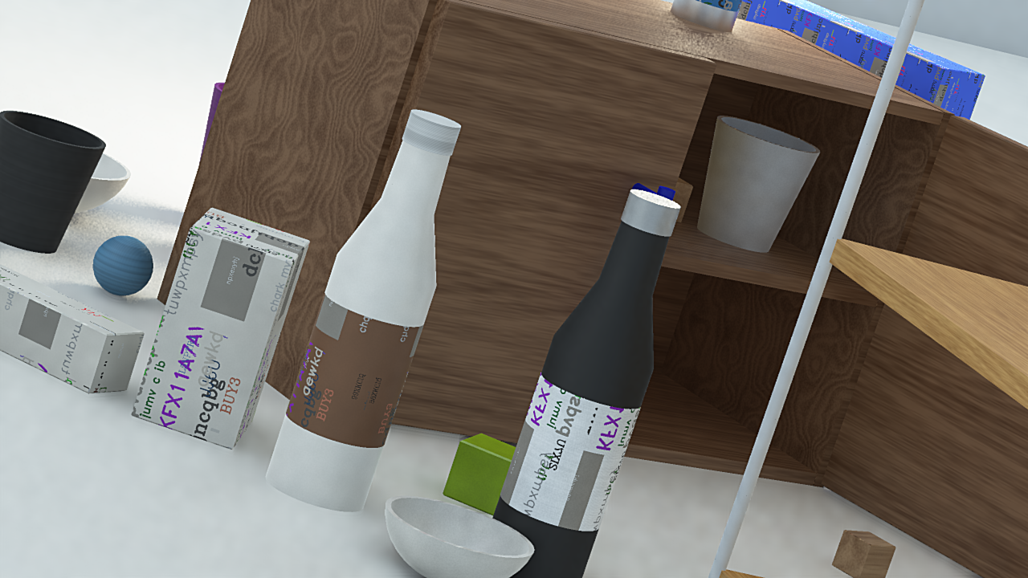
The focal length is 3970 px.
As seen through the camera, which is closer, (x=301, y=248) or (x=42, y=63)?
(x=301, y=248)

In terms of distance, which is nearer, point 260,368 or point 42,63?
point 260,368

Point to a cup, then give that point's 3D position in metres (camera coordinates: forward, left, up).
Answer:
(752, 182), at (2.698, -0.162, 0.072)

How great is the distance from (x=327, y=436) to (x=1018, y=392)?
0.411m

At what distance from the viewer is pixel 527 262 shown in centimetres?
252.9

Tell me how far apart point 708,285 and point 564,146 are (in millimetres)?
380

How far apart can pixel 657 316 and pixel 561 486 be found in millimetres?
644

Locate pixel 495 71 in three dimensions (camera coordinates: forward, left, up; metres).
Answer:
(2.466, 0.012, 0.135)

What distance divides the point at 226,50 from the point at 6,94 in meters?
0.566

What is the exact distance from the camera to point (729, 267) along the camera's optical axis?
103.79 inches

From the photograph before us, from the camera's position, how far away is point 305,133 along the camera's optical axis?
253.2 centimetres

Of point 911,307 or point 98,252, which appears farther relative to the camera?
point 98,252

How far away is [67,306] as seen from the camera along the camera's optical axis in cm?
238.6

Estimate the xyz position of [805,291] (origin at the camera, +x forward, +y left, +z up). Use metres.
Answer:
(2.678, -0.197, -0.002)

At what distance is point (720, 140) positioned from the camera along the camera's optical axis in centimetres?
270.9

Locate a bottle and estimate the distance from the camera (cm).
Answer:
(588,400), 223.5 cm

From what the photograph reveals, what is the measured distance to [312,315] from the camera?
8.182 feet

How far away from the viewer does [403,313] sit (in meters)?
2.263

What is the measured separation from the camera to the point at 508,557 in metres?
2.193
